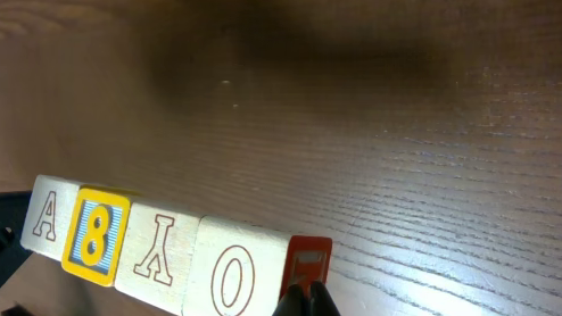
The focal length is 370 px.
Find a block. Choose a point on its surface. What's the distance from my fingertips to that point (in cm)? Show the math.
Where the fingertips would meet: at (295, 313), depth ≈ 9.5 cm
Block: at (154, 266), depth ≈ 11.6 cm
Ahead = object depth − fingertip depth = 11.6 − 9.5 = 2.1 cm
Right of the fingertips ≈ -4.4 cm
Down from the fingertips ≈ -0.7 cm
Distance = √(ahead² + right² + down²) = √(2.1² + (-4.4)² + (-0.7)²) = 4.9 cm
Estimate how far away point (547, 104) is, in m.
0.154
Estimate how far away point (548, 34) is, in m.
0.150
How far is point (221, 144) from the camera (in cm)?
26.3
